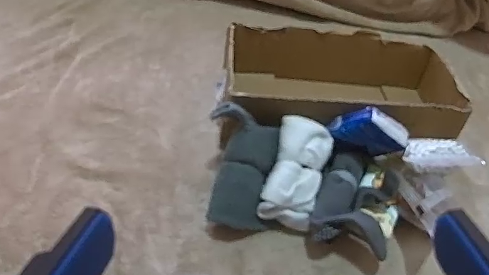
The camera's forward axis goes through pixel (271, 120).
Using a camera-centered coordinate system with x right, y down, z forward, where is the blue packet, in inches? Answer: 3.3, 0.8, 12.7
